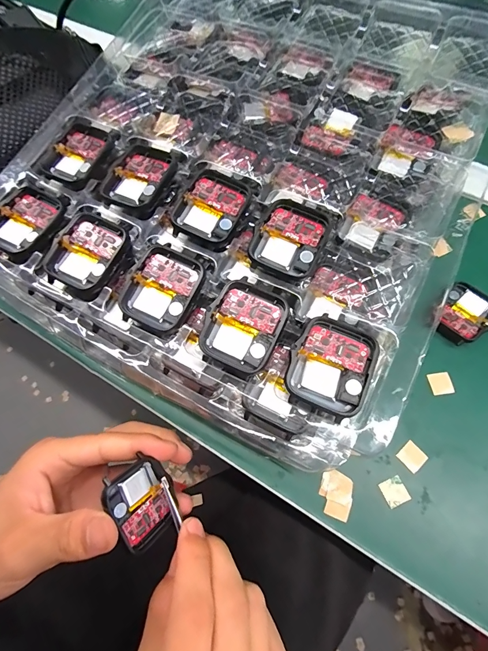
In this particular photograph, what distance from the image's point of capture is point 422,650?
759 millimetres

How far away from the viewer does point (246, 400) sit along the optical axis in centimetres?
16.8

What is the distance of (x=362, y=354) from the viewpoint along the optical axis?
0.522 ft

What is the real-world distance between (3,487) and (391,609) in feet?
3.194

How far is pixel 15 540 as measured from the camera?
0.171 metres

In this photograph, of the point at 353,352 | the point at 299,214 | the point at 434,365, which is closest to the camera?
the point at 353,352

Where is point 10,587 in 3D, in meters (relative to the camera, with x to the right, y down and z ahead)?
(-0.124, 0.139, 0.172)

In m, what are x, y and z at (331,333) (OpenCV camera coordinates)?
(0.044, 0.004, 0.163)

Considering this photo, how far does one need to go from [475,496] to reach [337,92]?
280mm

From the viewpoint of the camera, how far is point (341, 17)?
235mm

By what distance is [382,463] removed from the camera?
0.218m

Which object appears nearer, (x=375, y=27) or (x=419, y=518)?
(x=419, y=518)

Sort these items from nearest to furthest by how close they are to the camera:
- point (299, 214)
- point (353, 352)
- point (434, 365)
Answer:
point (353, 352) → point (299, 214) → point (434, 365)

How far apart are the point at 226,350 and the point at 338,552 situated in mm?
219

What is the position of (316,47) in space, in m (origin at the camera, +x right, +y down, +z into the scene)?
(0.051, -0.196, 0.229)

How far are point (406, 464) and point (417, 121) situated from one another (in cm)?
22.3

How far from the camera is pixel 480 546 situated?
200 millimetres

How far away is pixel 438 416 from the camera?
22.8 cm

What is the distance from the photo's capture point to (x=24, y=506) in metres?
0.184

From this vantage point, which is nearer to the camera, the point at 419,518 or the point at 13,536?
the point at 13,536

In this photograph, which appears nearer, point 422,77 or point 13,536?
point 13,536

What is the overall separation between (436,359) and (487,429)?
0.180 ft

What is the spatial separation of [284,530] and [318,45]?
1.229ft
